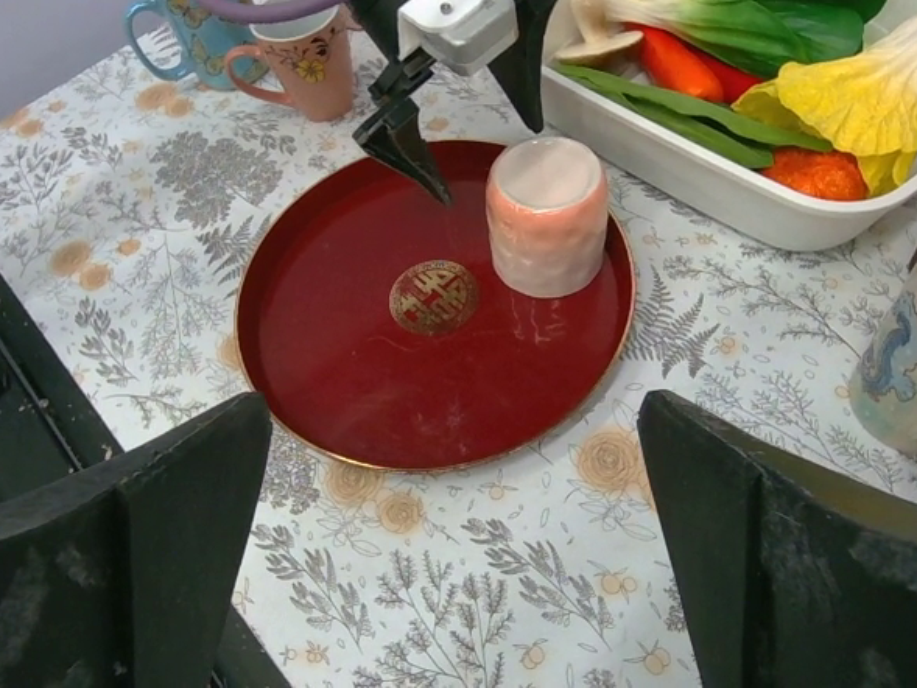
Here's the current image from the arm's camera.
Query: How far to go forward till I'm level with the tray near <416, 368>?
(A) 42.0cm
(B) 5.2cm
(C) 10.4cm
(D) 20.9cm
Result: D
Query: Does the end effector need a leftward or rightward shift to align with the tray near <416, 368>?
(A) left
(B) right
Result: A
